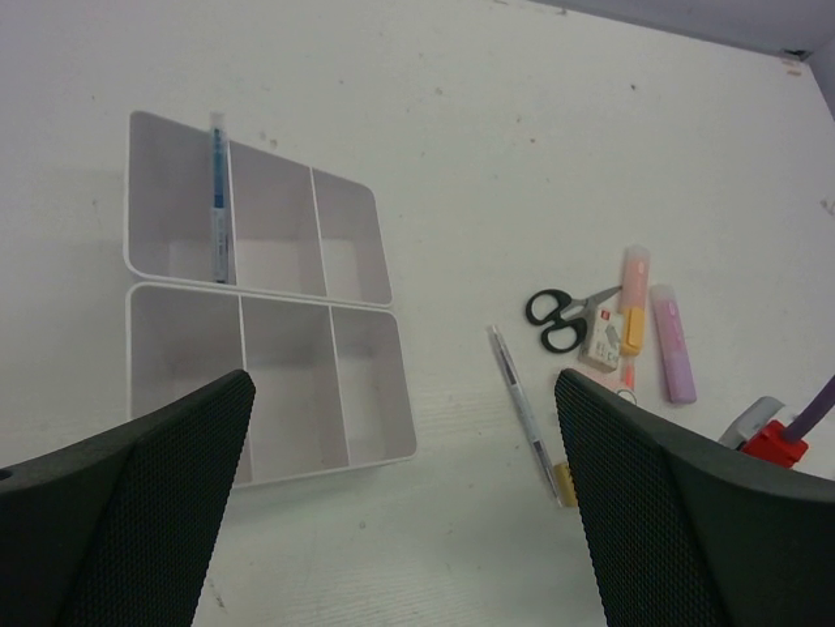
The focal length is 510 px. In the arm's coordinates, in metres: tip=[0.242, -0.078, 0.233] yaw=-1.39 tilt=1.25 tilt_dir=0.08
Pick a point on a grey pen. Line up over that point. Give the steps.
Grey pen: at (523, 412)
Going straight down, the gripper lands at: (310, 474)
Error right in the picture ≈ 0.165 m
Error up in the picture ≈ 0.053 m
Picture right, in the arm's axes = (cos(yaw), sin(yaw)) = (cos(-1.39), sin(-1.39)) = (0.180, -0.984)
Picture up, in the arm's axes = (-sin(yaw), cos(yaw)) = (0.984, 0.180)
Move = error right × picture right + error up × picture up = 0.165 × (0.180, -0.984) + 0.053 × (0.984, 0.180) = (0.082, -0.153) m
Goal = tip + move = (0.242, -0.078) + (0.082, -0.153) = (0.324, -0.231) m
Length of the move = √(0.082² + (-0.153)²) = 0.174 m
Lined up before the move (within 0.02 m)? 0.174 ≥ 0.02, so no
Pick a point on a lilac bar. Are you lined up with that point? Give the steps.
Lilac bar: at (672, 344)
Going straight down, the gripper lands at: (310, 474)
Error right in the picture ≈ 0.322 m
Error up in the picture ≈ 0.125 m
Picture right, in the arm's axes = (cos(yaw), sin(yaw)) = (cos(-1.39), sin(-1.39)) = (0.180, -0.984)
Picture up, in the arm's axes = (-sin(yaw), cos(yaw)) = (0.984, 0.180)
Move = error right × picture right + error up × picture up = 0.322 × (0.180, -0.984) + 0.125 × (0.984, 0.180) = (0.181, -0.294) m
Goal = tip + move = (0.242, -0.078) + (0.181, -0.294) = (0.423, -0.372) m
Length of the move = √(0.181² + (-0.294)²) = 0.345 m
Lined up (within 0.02 m)? 0.345 ≥ 0.02, so no
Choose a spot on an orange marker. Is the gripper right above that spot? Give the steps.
Orange marker: at (633, 297)
Going straight down, the gripper lands at: (310, 474)
Error right in the picture ≈ 0.286 m
Error up in the picture ≈ 0.168 m
Picture right, in the arm's axes = (cos(yaw), sin(yaw)) = (cos(-1.39), sin(-1.39)) = (0.180, -0.984)
Picture up, in the arm's axes = (-sin(yaw), cos(yaw)) = (0.984, 0.180)
Move = error right × picture right + error up × picture up = 0.286 × (0.180, -0.984) + 0.168 × (0.984, 0.180) = (0.217, -0.251) m
Goal = tip + move = (0.242, -0.078) + (0.217, -0.251) = (0.459, -0.329) m
Length of the move = √(0.217² + (-0.251)²) = 0.332 m
Lined up (within 0.02 m)? 0.332 ≥ 0.02, so no
